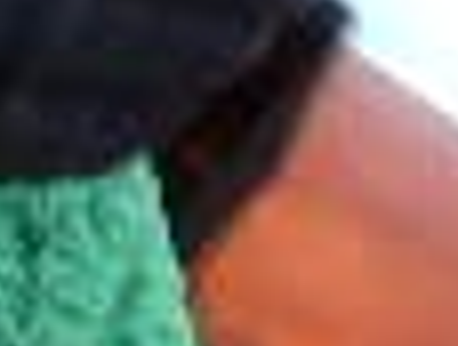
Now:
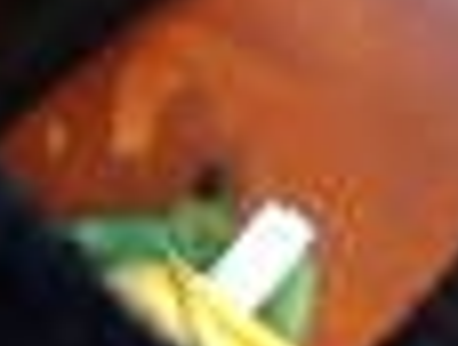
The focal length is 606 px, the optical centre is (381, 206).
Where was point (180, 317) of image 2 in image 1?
out of view
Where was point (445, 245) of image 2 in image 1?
out of view
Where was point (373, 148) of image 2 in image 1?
out of view
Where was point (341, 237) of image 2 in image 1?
out of view
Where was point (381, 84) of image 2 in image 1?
[396, 324]
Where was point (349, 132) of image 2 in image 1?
out of view
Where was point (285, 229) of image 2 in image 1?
out of view
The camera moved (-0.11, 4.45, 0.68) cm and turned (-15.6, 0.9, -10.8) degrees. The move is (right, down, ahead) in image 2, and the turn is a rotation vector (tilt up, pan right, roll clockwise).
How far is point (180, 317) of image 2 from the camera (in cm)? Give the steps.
In image 1: out of view, so can't triangulate
Depth: about 26.2 cm
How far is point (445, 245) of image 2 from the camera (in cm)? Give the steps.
In image 1: out of view, so can't triangulate
Depth: about 36.9 cm
